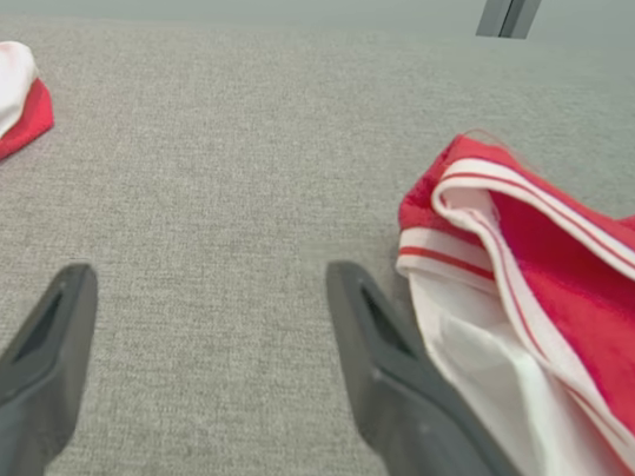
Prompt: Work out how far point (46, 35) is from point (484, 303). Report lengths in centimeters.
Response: 31.5

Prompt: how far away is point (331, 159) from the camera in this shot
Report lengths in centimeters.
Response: 25.7

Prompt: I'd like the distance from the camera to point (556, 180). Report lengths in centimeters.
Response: 26.5

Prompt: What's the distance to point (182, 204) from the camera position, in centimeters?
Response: 22.2

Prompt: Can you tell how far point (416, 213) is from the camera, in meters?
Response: 0.192

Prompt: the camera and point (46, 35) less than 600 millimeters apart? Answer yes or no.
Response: Yes

